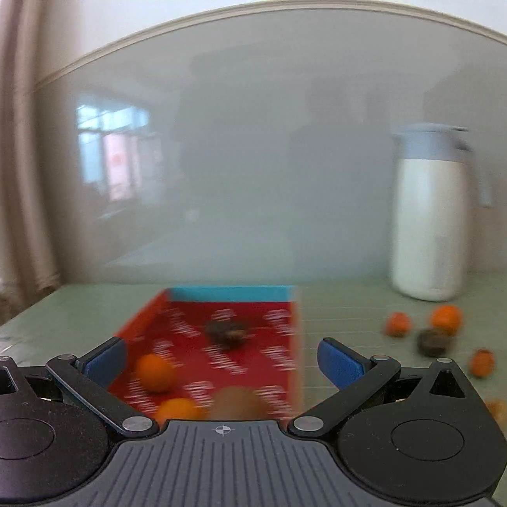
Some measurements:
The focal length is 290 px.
Question: Using top-left origin pixel coordinates, which of the brown fruit @ column 237, row 402 or the jug has the minimum vertical coordinate? Format: JSON
Answer: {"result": "the jug"}

Question: If the jug drifted to the left in the image and the brown fruit @ column 237, row 402 didn't move, would the two get closer horizontally? Format: JSON
Answer: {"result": "yes"}

Question: To list the jug after the dark fruit @ column 226, row 332 when naming things across the image from one edge to the other, which edge, left or right, do you begin at? Format: JSON
Answer: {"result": "left"}

Question: Consider two claims. First: the brown fruit @ column 237, row 402 is farther from the lens than the jug. Second: the jug is farther from the lens than the brown fruit @ column 237, row 402. Which one is wrong, the second claim or the first claim? Format: JSON
Answer: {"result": "the first claim"}

